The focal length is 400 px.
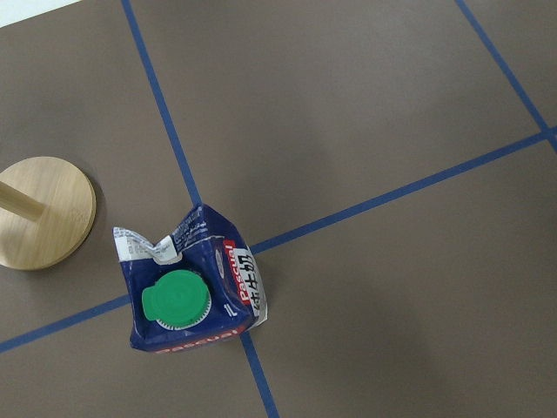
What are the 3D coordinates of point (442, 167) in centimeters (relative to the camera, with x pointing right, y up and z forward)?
(18.2, 4.9, 45.1)

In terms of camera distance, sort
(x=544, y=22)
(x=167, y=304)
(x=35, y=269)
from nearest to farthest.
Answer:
(x=167, y=304) < (x=35, y=269) < (x=544, y=22)

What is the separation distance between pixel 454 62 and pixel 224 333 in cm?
43.3

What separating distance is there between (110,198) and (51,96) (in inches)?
6.20

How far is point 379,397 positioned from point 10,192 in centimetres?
40.2

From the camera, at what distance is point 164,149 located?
464 mm

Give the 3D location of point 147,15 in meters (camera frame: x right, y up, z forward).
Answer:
(-0.169, 0.252, 0.519)

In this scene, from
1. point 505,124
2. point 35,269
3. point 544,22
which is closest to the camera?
point 35,269

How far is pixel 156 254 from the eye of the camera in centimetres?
23.1

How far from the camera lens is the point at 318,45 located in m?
0.500

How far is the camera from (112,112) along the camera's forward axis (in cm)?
47.9

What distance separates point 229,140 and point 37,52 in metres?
0.275

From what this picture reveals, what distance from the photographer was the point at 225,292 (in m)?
0.227

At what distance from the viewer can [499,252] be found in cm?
42.3

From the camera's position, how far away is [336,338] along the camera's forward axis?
1.318 feet

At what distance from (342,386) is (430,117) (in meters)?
0.310

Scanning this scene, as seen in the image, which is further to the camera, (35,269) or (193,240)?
(35,269)

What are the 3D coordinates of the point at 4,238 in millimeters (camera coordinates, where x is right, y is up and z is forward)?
(-288, -28, 424)

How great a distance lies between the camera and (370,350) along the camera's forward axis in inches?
15.67

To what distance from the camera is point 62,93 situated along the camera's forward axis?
0.488 m

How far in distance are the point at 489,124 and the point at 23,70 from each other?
0.564m

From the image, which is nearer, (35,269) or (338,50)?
(35,269)

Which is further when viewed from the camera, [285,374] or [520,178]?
[520,178]
